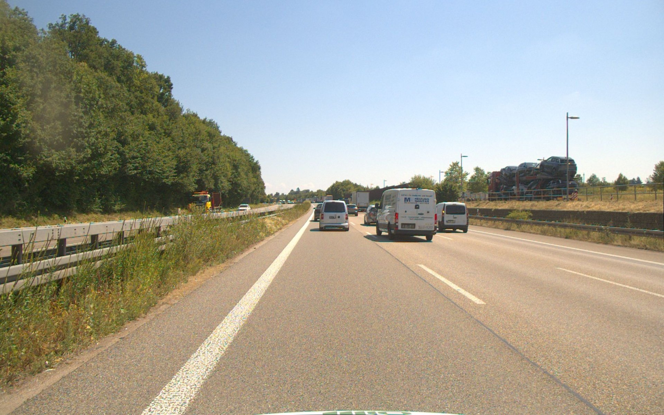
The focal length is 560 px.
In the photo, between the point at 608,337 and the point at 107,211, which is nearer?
the point at 608,337

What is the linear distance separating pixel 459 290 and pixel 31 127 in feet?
140

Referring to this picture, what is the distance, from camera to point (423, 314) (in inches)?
323

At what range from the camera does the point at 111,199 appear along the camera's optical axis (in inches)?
2641

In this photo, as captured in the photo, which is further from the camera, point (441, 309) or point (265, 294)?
point (265, 294)

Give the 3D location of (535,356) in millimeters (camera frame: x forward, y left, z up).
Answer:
(5962, -2117, -1544)

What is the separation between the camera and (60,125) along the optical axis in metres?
50.8

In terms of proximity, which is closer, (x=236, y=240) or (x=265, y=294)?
(x=265, y=294)

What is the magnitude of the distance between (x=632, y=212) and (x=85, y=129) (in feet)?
161

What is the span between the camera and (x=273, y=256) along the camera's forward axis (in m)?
16.8

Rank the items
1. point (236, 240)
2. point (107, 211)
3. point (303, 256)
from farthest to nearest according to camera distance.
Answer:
point (107, 211) > point (236, 240) > point (303, 256)

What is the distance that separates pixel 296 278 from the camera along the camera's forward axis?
1165cm

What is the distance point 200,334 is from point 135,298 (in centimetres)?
185

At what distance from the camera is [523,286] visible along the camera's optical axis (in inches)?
440

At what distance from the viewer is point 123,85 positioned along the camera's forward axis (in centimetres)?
7950

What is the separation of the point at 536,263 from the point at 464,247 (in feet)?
18.7

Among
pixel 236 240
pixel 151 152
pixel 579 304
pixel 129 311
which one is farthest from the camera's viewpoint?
pixel 151 152

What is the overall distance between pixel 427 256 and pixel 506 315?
9399 millimetres

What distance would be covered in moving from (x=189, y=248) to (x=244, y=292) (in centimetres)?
321

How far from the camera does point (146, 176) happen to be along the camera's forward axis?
74.4 m

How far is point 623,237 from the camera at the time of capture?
26107mm

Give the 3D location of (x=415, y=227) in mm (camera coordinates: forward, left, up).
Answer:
(24120, -3358, -961)

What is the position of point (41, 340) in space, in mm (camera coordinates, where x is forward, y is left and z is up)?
(5699, 3019, -1328)
